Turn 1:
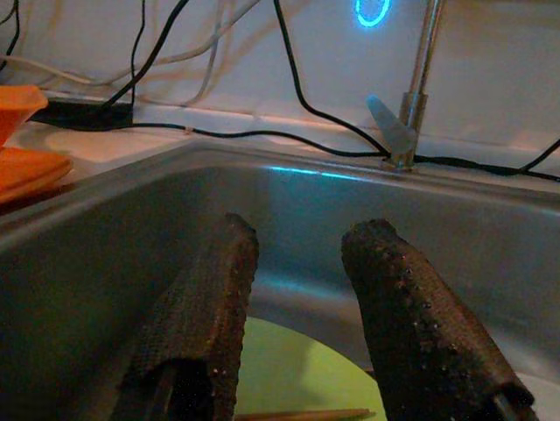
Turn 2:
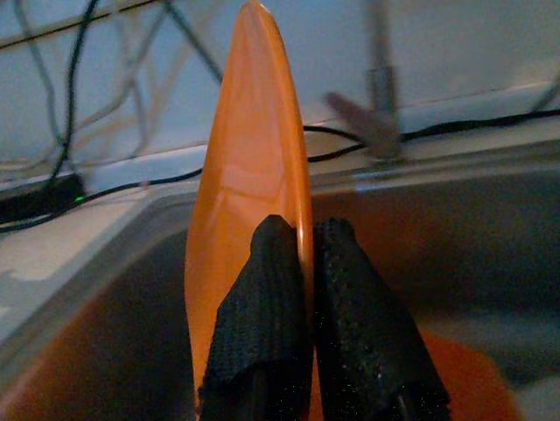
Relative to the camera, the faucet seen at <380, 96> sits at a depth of 33.3 cm.
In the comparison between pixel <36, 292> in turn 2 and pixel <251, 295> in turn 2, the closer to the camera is pixel <251, 295> in turn 2.
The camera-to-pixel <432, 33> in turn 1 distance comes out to 38.4 cm.
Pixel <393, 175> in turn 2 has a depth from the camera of 33.3 cm.
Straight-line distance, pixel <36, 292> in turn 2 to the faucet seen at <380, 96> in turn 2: 35.3 cm.
